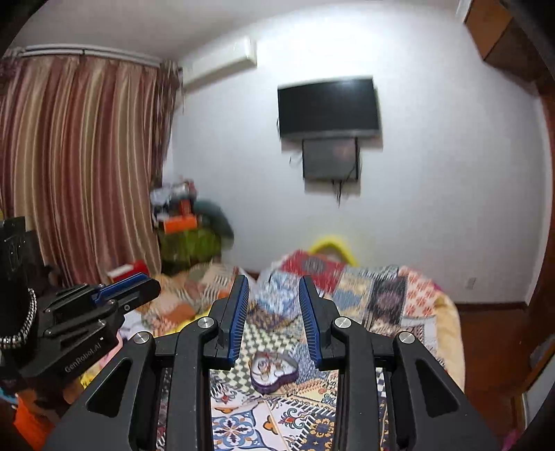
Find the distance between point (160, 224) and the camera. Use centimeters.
168.9 cm
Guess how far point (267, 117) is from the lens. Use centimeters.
156.9 cm
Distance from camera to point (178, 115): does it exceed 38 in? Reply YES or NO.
YES
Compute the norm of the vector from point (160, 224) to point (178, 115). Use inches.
50.3 in
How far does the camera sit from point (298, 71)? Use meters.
1.350 m
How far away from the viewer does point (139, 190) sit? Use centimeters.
171.0 cm
